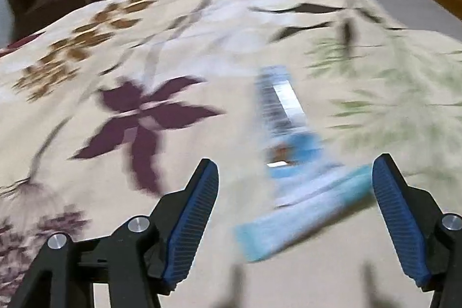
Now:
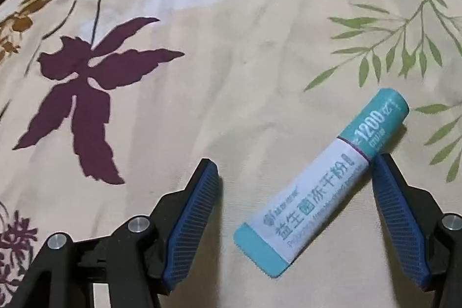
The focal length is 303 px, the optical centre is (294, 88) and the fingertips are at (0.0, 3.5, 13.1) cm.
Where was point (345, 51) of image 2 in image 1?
[343, 127]
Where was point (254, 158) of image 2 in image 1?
[264, 197]
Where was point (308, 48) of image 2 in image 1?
[316, 121]
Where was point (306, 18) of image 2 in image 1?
[317, 97]
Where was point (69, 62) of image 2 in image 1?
[126, 100]
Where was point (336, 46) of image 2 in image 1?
[336, 122]
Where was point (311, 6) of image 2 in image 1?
[321, 87]
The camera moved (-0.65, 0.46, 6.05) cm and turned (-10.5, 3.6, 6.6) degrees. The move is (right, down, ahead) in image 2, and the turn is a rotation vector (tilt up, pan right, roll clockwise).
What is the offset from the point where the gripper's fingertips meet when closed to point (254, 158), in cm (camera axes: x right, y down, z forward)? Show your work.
Same point in image 1: (264, 197)
Lens distortion: too large to triangulate
Estimated depth ~ 12.7 cm
Right of the camera = (x - centre x) * depth / focal length = (254 - 294) * 12.7 / 303 = -1.7 cm
Down from the camera = (y - centre y) * depth / focal length = (158 - 88) * 12.7 / 303 = 2.9 cm
From the fingertips = (right, down, depth) - fingertips = (-1.7, 2.9, 12.7) - (0.0, 3.5, 13.1) = (-1.7, -0.6, -0.4) cm
Between the fingers? yes
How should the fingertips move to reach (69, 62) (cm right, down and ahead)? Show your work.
Same point in image 1: (126, 100)
Lens distortion: too large to triangulate
Estimated depth ~ 16.9 cm
Right of the camera ~ -15.8 cm
Down from the camera ~ -1.9 cm
From the fingertips = (right, down, depth) - fingertips = (-15.8, -1.9, 16.9) - (0.0, 3.5, 13.1) = (-15.8, -5.4, 3.8) cm
Between the fingers? no
